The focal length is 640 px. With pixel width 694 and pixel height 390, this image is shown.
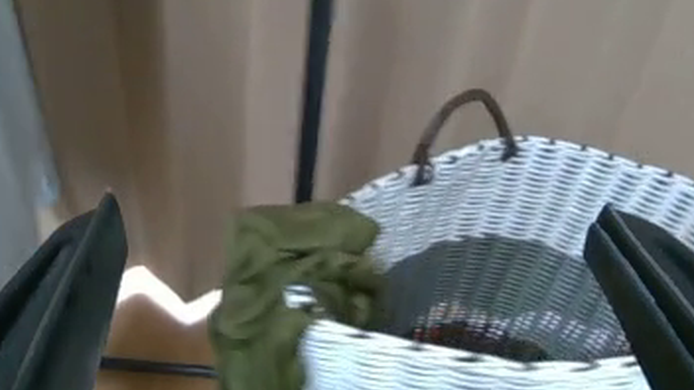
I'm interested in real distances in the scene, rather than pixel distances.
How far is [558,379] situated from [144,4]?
649mm

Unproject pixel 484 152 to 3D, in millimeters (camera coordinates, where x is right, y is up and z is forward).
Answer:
(154, 46, 736)

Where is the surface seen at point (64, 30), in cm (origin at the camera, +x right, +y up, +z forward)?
(-35.7, 20.8, 81.9)

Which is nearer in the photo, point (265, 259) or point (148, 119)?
point (265, 259)

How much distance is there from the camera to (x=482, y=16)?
0.871 metres

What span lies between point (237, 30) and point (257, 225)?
1.295ft

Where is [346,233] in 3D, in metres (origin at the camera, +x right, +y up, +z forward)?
(0.000, -0.033, 0.539)

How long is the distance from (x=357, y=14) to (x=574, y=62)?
0.981 feet

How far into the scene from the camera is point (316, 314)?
49.9 centimetres

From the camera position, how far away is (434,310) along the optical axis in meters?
0.887

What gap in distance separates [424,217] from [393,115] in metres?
0.230

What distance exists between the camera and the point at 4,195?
53.7 centimetres

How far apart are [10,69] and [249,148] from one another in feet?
1.315

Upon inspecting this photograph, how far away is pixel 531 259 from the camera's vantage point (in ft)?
2.805

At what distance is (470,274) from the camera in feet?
2.850

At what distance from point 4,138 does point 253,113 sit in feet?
1.325

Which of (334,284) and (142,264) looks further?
(142,264)

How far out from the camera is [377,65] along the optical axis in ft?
2.924

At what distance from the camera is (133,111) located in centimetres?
88.9

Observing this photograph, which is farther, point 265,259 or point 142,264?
point 142,264

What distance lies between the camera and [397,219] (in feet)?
2.330
